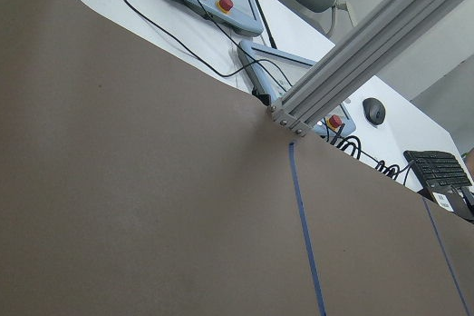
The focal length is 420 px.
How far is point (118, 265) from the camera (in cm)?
33.9
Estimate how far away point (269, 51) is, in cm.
92.3
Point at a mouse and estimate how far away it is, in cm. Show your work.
Position in the image: (374, 110)
Edge pixels: (370, 97), (379, 124)
Apparent size = sqrt((379 - 370)**2 + (124 - 97)**2) = 28 px
Real size ~ 8.6 cm
Distance = focal length * real size / apparent size = 420 * 8.6 / 28 = 129.0 cm
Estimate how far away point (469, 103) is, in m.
2.469
